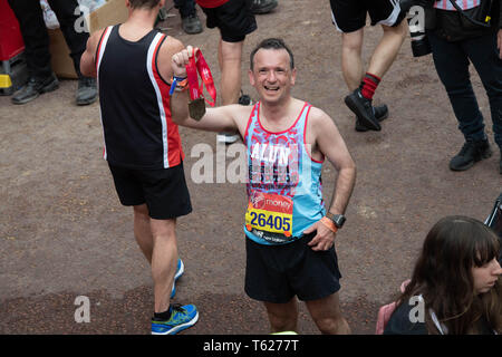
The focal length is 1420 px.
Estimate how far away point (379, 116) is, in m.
11.898
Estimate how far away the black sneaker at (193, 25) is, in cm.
1635.9
